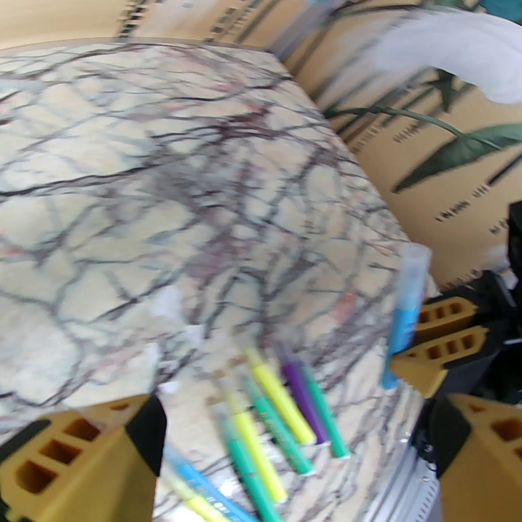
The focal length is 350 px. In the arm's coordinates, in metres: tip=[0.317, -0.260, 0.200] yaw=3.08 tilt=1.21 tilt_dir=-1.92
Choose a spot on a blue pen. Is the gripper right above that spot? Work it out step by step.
Blue pen: pixel (413, 255)
Where the gripper would land: (131, 428)
Gap right in the picture ≈ 0.078 m
Gap up in the picture ≈ 0.081 m
Picture right, in the arm's axes = (cos(yaw), sin(yaw)) = (cos(3.08), sin(3.08)) = (-0.998, 0.062)
Picture up, in the arm's axes = (-sin(yaw), cos(yaw)) = (-0.062, -0.998)
Move = gap right × picture right + gap up × picture up = 0.078 × (-0.998, 0.062) + 0.081 × (-0.062, -0.998) = (-0.083, -0.076) m
Goal = tip + move = (0.317, -0.260) + (-0.083, -0.076) = (0.234, -0.336) m
Length of the move = √((-0.083)² + (-0.076)²) = 0.113 m
Lined up (within 0.02 m)? 0.113 ≥ 0.02, so no
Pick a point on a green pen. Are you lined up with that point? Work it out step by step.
Green pen: pixel (292, 451)
Where the gripper would land: (131, 428)
Gap right in the picture ≈ 0.149 m
Gap up in the picture ≈ -0.005 m
Picture right, in the arm's axes = (cos(yaw), sin(yaw)) = (cos(3.08), sin(3.08)) = (-0.998, 0.062)
Picture up, in the arm's axes = (-sin(yaw), cos(yaw)) = (-0.062, -0.998)
Move = gap right × picture right + gap up × picture up = 0.149 × (-0.998, 0.062) + (-0.005) × (-0.062, -0.998) = (-0.148, 0.014) m
Goal = tip + move = (0.317, -0.260) + (-0.148, 0.014) = (0.169, -0.246) m
Length of the move = √((-0.148)² + 0.014²) = 0.149 m
Lined up (within 0.02 m)? 0.149 ≥ 0.02, so no
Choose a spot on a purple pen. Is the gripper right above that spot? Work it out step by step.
Purple pen: pixel (292, 366)
Where the gripper would land: (131, 428)
Gap right in the picture ≈ 0.149 m
Gap up in the picture ≈ 0.083 m
Picture right, in the arm's axes = (cos(yaw), sin(yaw)) = (cos(3.08), sin(3.08)) = (-0.998, 0.062)
Picture up, in the arm's axes = (-sin(yaw), cos(yaw)) = (-0.062, -0.998)
Move = gap right × picture right + gap up × picture up = 0.149 × (-0.998, 0.062) + 0.083 × (-0.062, -0.998) = (-0.154, -0.074) m
Goal = tip + move = (0.317, -0.260) + (-0.154, -0.074) = (0.163, -0.334) m
Length of the move = √((-0.154)² + (-0.074)²) = 0.171 m
Lined up (within 0.02 m)? 0.171 ≥ 0.02, so no
